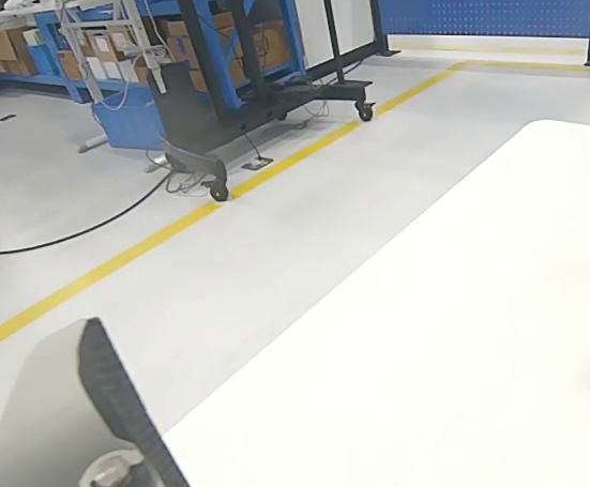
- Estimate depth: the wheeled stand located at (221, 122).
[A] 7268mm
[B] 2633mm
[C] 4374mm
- B
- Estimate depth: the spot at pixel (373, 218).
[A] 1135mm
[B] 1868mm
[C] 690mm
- B
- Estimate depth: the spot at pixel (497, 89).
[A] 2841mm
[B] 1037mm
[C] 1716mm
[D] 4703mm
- A
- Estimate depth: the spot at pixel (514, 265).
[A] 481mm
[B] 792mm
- A
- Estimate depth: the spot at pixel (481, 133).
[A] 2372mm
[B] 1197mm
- A
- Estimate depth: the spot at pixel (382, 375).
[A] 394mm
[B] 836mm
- A
